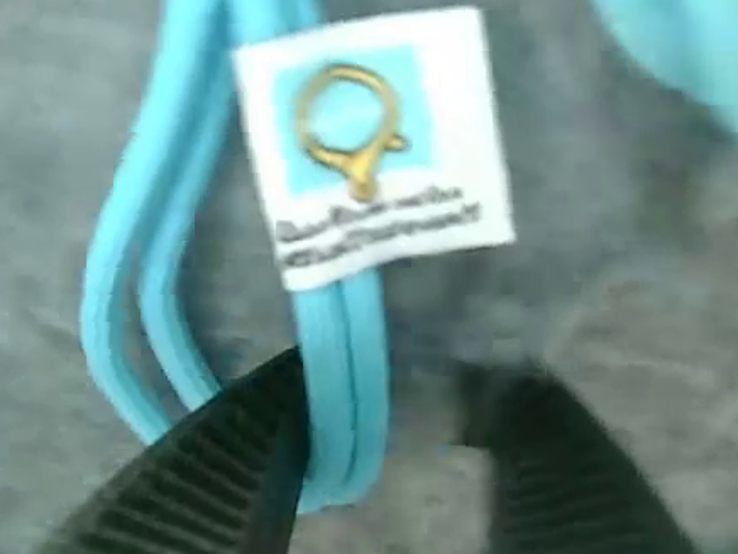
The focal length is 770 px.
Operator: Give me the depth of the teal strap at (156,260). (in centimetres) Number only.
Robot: 11.6
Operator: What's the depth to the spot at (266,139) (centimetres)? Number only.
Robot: 9.5
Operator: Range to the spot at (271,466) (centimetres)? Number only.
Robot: 10.3
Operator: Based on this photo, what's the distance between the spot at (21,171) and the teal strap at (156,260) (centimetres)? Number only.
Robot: 2.3
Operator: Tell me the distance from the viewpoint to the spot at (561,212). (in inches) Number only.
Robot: 4.4
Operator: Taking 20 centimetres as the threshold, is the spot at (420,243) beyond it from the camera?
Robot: no
